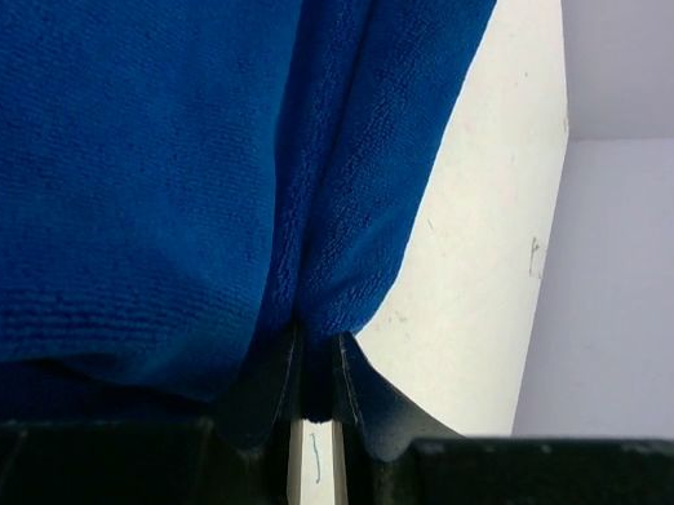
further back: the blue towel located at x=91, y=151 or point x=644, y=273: Point x=644, y=273
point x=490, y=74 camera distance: 37cm
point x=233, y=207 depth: 11cm
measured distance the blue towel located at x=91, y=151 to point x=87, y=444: 6cm
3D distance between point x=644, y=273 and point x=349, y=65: 67cm
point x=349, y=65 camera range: 14cm
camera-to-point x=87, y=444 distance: 3cm
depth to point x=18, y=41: 8cm
